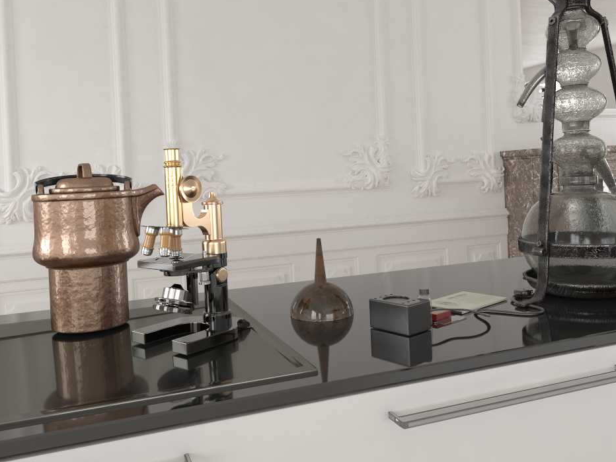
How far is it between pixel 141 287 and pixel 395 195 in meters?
1.77

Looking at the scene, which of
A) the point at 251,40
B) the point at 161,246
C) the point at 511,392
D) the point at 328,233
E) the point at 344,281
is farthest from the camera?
the point at 328,233

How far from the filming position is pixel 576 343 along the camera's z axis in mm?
833

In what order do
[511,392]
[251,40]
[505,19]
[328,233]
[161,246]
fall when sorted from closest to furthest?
1. [511,392]
2. [161,246]
3. [251,40]
4. [328,233]
5. [505,19]

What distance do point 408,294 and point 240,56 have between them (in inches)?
109

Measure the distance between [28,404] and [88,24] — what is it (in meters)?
3.06

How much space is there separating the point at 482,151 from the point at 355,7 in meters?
1.40

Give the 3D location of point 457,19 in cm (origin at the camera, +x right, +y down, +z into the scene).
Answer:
(109, -153, 412)

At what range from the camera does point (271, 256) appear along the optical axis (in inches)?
147

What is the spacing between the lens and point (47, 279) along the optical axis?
3.29 metres

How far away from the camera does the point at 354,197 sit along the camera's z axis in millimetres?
3928

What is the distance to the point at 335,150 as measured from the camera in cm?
385

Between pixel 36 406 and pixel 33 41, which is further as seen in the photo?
pixel 33 41

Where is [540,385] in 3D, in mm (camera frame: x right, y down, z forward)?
(315, 207, 815)

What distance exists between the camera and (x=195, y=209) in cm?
356

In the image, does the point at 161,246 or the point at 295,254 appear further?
the point at 295,254

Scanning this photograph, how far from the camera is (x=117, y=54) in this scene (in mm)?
3292

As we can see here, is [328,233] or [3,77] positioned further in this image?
[328,233]

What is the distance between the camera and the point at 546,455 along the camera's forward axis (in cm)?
83

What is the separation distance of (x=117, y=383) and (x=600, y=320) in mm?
710

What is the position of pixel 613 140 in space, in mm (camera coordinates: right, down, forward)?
(2479, -736, 4712)

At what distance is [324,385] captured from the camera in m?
0.70

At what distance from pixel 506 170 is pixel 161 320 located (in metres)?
3.75
